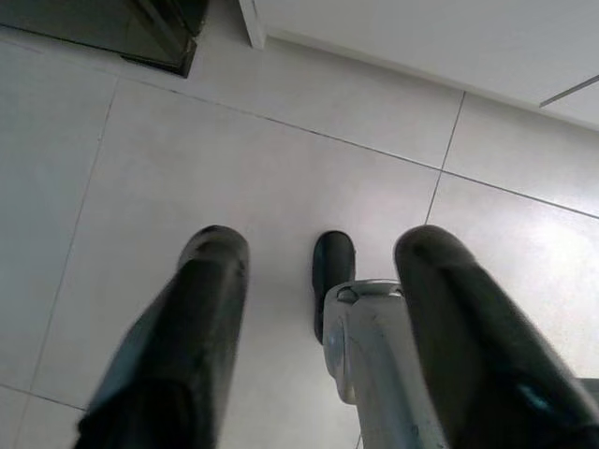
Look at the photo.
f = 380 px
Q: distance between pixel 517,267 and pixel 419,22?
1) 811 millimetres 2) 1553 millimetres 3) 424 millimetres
3
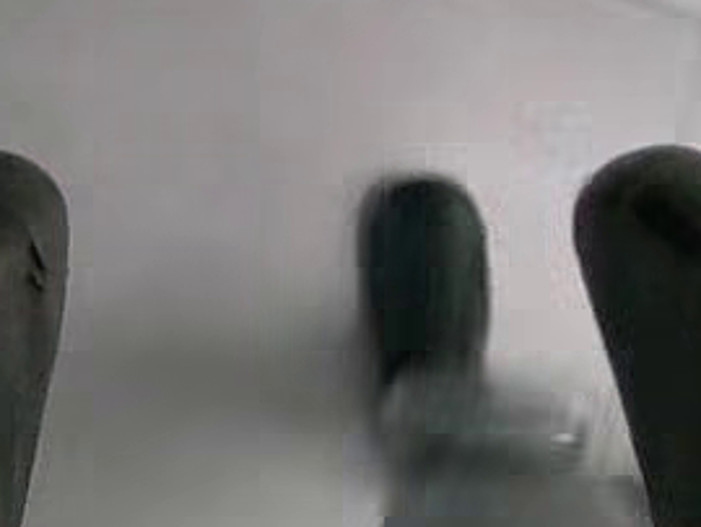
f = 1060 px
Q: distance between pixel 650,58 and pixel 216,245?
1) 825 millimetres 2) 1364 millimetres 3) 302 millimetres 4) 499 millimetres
3
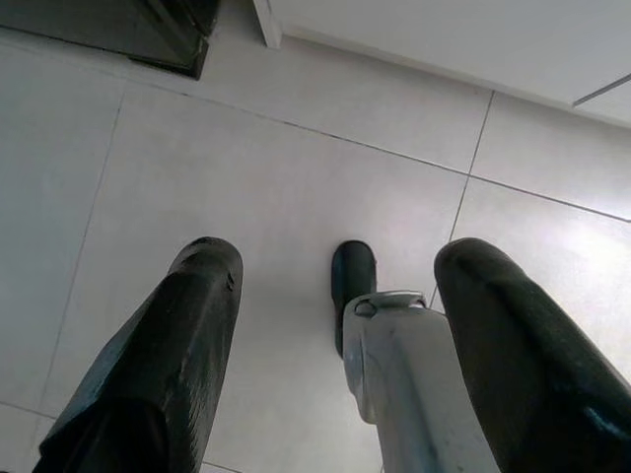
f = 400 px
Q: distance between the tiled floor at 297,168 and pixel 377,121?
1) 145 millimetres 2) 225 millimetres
1
